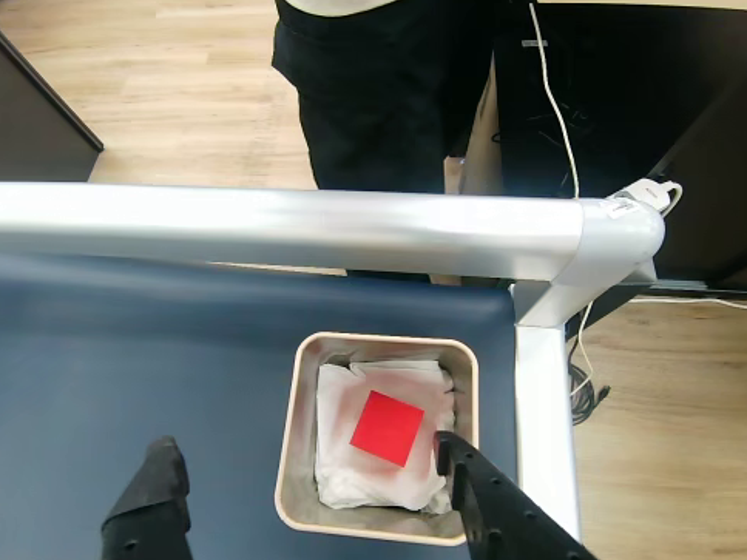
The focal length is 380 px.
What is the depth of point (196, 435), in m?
0.232
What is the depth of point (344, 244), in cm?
16.7
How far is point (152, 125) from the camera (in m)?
1.402
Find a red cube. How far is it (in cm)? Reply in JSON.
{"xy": [386, 431], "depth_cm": 17.9}
